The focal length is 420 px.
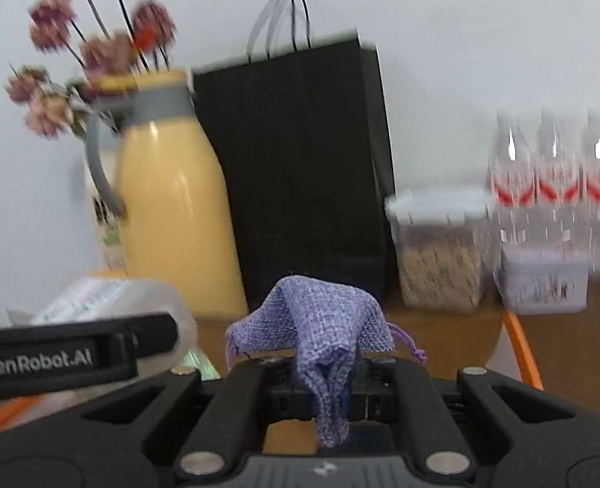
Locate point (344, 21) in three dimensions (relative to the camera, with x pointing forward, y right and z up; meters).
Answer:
(0.536, 0.059, 0.317)

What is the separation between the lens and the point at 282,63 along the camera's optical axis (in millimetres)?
484

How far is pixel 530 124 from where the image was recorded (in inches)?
18.56

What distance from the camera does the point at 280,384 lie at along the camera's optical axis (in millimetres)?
98

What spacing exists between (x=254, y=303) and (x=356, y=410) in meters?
0.491

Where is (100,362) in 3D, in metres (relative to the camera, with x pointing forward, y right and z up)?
(0.117, -0.063, -0.037)

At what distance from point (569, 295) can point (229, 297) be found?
1.297ft

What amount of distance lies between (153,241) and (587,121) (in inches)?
21.93

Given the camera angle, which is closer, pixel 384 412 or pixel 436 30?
pixel 384 412

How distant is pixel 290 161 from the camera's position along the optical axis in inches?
20.11

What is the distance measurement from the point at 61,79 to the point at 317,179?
684 millimetres

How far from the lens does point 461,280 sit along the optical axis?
439 mm

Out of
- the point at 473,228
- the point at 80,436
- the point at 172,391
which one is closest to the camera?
the point at 80,436

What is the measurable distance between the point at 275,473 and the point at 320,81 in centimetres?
46.7

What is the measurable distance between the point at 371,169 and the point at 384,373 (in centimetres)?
39.0

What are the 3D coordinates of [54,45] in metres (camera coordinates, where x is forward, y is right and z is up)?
(0.521, -0.390, 0.306)

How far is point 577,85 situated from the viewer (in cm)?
43.9

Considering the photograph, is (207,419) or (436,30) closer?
(207,419)

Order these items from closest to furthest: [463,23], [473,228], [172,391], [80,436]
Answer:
[80,436]
[172,391]
[473,228]
[463,23]

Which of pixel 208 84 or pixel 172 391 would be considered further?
pixel 208 84

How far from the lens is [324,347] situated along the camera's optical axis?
0.101 metres

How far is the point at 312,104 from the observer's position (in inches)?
18.82

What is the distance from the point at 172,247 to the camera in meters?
0.442
